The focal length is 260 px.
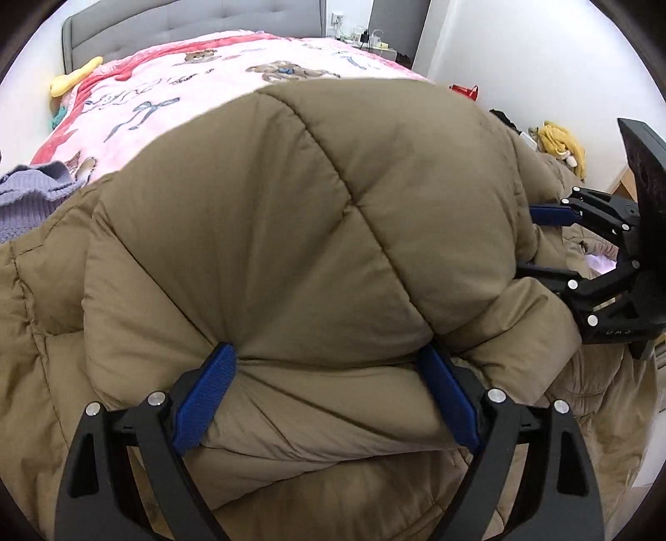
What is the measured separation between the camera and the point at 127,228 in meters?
0.084

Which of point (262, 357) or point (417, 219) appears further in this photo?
point (262, 357)

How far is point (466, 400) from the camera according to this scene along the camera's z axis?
0.216 feet

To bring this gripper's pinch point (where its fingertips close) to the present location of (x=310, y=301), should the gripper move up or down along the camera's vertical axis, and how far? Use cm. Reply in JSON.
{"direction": "up", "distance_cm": 2.9}

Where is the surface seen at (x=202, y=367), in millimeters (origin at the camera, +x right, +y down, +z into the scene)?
(-46, 30, 82)

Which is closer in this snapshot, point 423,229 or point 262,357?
point 423,229

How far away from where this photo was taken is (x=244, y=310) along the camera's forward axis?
9.3 centimetres

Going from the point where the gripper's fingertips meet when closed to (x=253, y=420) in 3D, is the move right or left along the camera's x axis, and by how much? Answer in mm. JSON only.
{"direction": "left", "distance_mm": 29}

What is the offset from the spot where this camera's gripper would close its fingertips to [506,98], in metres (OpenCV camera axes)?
(1.424, -1.532, 1.166)

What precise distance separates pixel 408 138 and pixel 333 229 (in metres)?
0.042

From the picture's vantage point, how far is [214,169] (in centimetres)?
7.9

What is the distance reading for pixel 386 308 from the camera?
83mm

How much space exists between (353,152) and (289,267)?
0.144 ft

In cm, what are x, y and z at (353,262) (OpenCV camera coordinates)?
(0.7, -0.7, 8.1)

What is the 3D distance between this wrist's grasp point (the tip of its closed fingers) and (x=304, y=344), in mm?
41

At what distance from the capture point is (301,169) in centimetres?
7.6

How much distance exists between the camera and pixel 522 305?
0.085 metres

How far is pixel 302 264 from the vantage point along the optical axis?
86mm

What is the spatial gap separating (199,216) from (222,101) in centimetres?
39.3

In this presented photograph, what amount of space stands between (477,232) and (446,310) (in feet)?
0.098

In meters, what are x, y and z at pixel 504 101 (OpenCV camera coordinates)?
(1.419, -1.487, 1.325)

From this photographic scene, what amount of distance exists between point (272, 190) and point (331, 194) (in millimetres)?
19

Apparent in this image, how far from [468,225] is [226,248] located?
0.281 feet

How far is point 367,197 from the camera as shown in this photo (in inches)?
3.09
